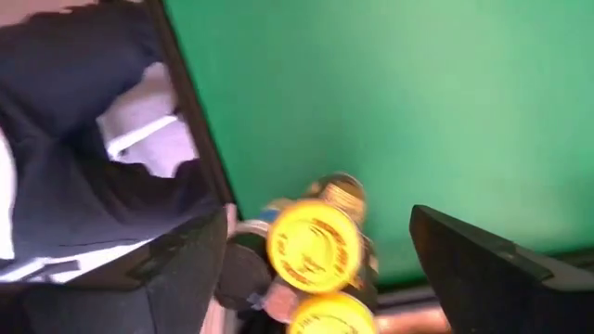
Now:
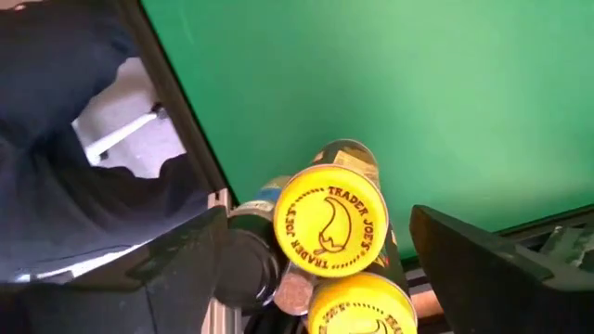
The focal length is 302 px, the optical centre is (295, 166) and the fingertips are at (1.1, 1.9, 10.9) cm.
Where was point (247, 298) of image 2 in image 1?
[241, 302]
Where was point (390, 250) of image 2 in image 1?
[367, 274]
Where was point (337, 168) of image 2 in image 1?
[322, 204]
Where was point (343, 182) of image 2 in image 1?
[327, 216]
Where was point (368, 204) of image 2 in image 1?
[346, 237]
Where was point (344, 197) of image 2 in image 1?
[326, 228]
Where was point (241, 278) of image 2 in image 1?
[238, 284]
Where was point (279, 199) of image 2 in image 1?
[274, 224]
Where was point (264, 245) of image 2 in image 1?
[258, 259]
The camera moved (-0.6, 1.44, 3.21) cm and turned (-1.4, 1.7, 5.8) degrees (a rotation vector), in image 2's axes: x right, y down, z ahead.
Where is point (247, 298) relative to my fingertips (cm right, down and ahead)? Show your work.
In image 1: (241, 302)
Lens distortion: small
Corrected for the turn = (241, 302) rotated by (1.4, -1.7, -5.8) degrees = (246, 299)
Parallax in x = 246 - 247 = -1 px, too small to triangulate
Estimated depth ≈ 14.9 cm
Right of the camera = (x - centre x) * depth / focal length = (247 - 295) * 14.9 / 302 = -2.4 cm
Down from the camera = (y - centre y) * depth / focal length = (298 - 166) * 14.9 / 302 = 6.5 cm
Offset = (right, down, depth) - fingertips = (-2.4, 6.5, 14.9) - (1.1, 1.9, 10.9) = (-3.5, 4.6, 4.0) cm
If I closed now, would that point be between the fingertips? no
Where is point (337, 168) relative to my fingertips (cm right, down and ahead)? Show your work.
In image 1: (322, 204)
Lens distortion: small
Corrected for the turn = (322, 204) rotated by (1.4, -1.7, -5.8) degrees = (316, 194)
Parallax in y = 194 - 168 = 26 px
Pixels from centre = 194 - 166 = 28 px
Depth = (focal length * move down - pixels from centre * move ahead) / parallax = (302 * 1.44 - 28 * 3.21) / 26 = (434.88 - 89.88) / 26 = 345 / 26 = 13.3 cm
Right of the camera = (x - centre x) * depth / focal length = (337 - 295) * 13.3 / 302 = 1.8 cm
Down from the camera = (y - centre y) * depth / focal length = (168 - 166) * 13.3 / 302 = 0.1 cm
Offset = (right, down, depth) - fingertips = (1.8, 0.1, 13.3) - (1.1, 1.9, 10.9) = (0.7, -1.8, 2.4) cm
If I closed now, would that point be between the fingertips? no
